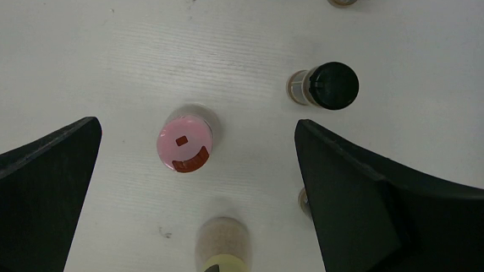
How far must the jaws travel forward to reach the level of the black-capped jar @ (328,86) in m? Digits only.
0.094
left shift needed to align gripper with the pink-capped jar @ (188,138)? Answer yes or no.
Yes
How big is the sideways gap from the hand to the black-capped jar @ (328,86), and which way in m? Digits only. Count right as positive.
+0.103
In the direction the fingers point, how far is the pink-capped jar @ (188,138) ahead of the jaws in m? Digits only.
0.061
